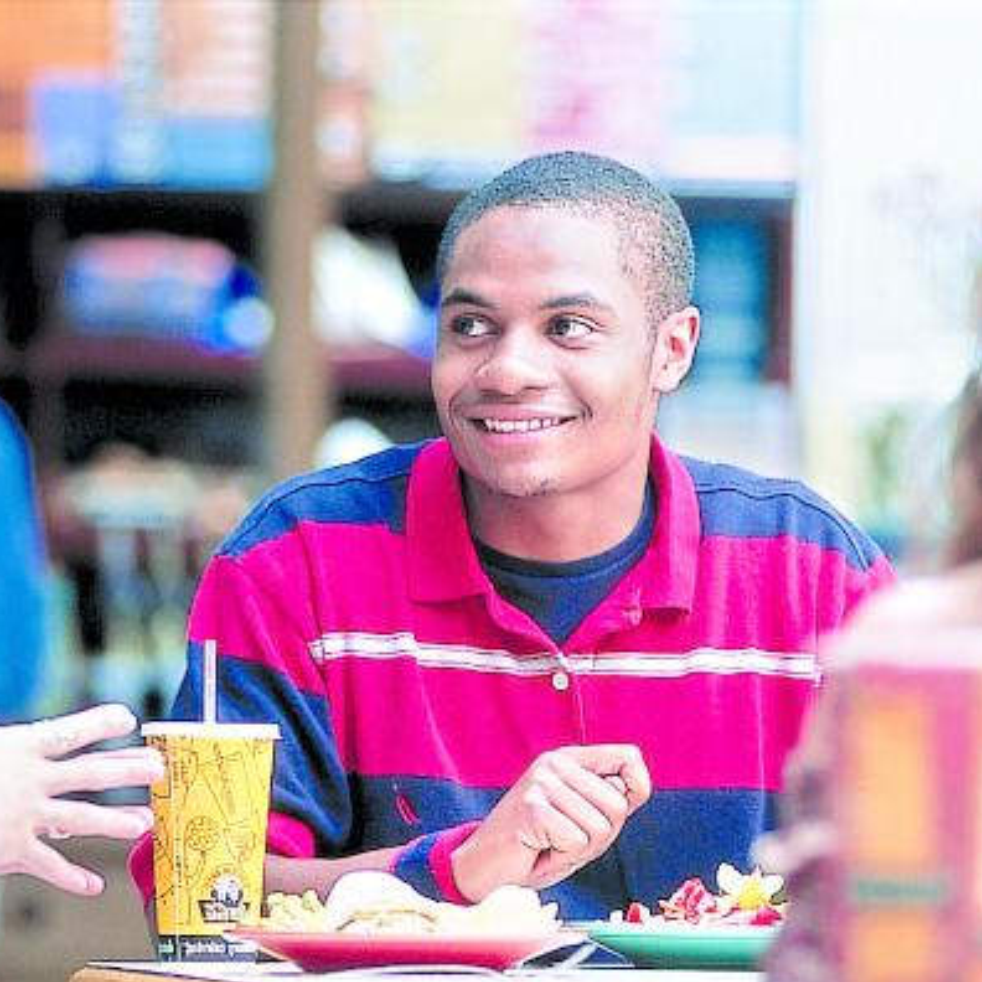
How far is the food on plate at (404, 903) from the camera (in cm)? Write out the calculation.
Opposite edges: (266, 905), (553, 907)
True size ≈ 17.5 cm
Apparent size = √((553 − 266)² + (907 − 905)²) = 287 px
Focal length ≈ 6210 px
Depth = focal length × true size ÷ apparent size = 6210 × 17.5 ÷ 287 = 378.7 cm
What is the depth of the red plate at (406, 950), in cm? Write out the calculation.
Opposite edges: (239, 937), (580, 939)
True size ≈ 20.3 cm
Apparent size = √((580 − 239)² + (939 − 937)²) = 341 px
Depth = focal length × true size ÷ apparent size = 6210 × 20.3 ÷ 341 = 369.7 cm
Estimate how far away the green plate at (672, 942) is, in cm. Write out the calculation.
Opposite edges: (588, 938), (771, 945)
True size ≈ 11.5 cm
Apparent size = √((771 − 588)² + (945 − 938)²) = 183 px
Depth = focal length × true size ÷ apparent size = 6210 × 11.5 ÷ 183 = 390.2 cm
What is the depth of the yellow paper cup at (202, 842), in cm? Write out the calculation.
Opposite edges: (211, 723), (211, 962)
True size ≈ 15.0 cm
Apparent size = 962 − 723 = 239 px
Depth = focal length × true size ÷ apparent size = 6210 × 15.0 ÷ 239 = 389.7 cm
